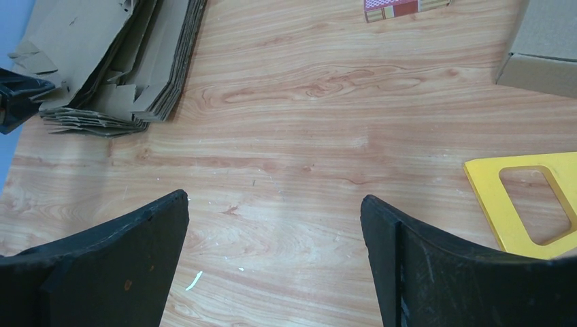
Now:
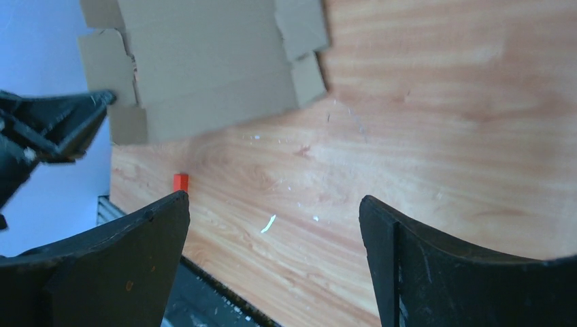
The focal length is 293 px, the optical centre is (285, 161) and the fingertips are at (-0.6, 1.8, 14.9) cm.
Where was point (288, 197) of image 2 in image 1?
[216, 252]
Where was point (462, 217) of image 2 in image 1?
[353, 253]
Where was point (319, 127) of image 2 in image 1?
[245, 190]
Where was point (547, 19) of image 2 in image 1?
[388, 125]
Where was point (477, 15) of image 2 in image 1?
[352, 118]
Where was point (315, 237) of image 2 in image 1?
[240, 286]
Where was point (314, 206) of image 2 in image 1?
[239, 257]
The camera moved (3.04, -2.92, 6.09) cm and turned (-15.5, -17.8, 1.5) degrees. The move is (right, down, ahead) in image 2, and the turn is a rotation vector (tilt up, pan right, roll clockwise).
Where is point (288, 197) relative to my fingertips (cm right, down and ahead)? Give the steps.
In image 1: (216, 252)
Lens distortion: small
With the camera's turn undone = (216, 252) rotated by (15.5, 17.8, -1.5) degrees = (311, 169)
Shift in y = 169 − 197 = -28 px
Pixels from centre = 169 − 161 = 8 px
Depth = (focal length × move down − pixels from centre × move ahead) / shift = (293 × (-2.92) − 8 × 6.09) / (-28) = (-855.56 − 48.72) / (-28) = -904.28 / (-28) = 32.3 cm
Right of the camera = (x − centre x) × depth / focal length = (288 − 285) × 32.3 / 293 = 0.3 cm
Down from the camera = (y − centre y) × depth / focal length = (197 − 161) × 32.3 / 293 = 4.0 cm
Offset = (right, down, depth) − fingertips = (0.3, 4.0, 32.3) − (-0.6, 1.8, 14.9) = (0.9, 2.2, 17.4) cm
Would the fingertips close on that exact spot? no
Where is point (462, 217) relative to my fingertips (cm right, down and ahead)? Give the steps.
In image 1: (353, 253)
Lens distortion: small
With the camera's turn undone = (353, 253) rotated by (15.5, 17.8, -1.5) degrees = (456, 173)
Shift in y = 173 − 217 = -44 px
Pixels from centre = 173 − 161 = 12 px
Depth = (focal length × move down − pixels from centre × move ahead) / shift = (293 × (-2.92) − 12 × 6.09) / (-44) = (-855.56 − 73.08) / (-44) = -928.64 / (-44) = 21.1 cm
Right of the camera ≈ 12.9 cm
Down from the camera ≈ 4.1 cm
Offset = (right, down, depth) − fingertips = (12.9, 4.1, 21.1) − (-0.6, 1.8, 14.9) = (13.5, 2.3, 6.2) cm
Would the fingertips close on that exact spot? no
